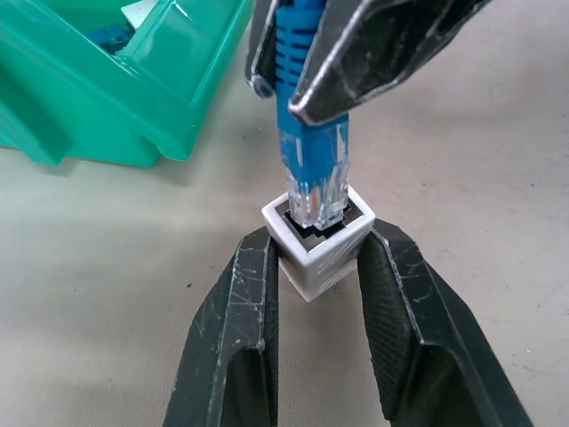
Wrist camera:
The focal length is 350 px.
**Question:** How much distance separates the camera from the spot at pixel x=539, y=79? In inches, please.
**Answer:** 5.8 in

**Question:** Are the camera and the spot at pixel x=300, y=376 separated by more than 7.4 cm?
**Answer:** Yes

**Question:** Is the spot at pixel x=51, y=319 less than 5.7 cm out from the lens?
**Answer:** No

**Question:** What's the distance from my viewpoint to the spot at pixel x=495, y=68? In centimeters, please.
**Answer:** 15.1 cm

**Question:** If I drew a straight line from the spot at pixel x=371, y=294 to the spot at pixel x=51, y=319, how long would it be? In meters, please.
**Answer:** 0.102 m

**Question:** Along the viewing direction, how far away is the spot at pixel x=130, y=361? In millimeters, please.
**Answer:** 103 mm

